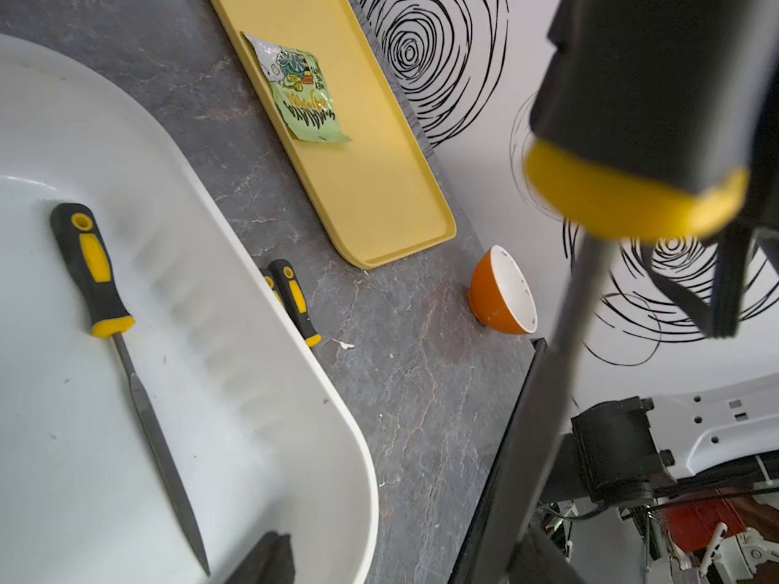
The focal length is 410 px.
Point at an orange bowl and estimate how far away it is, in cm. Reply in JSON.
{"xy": [511, 318], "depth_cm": 50.8}
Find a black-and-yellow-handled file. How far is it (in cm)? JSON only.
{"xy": [282, 267], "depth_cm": 28.5}
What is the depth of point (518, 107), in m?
0.66
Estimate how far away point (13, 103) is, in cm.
16.2
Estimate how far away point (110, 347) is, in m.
0.19
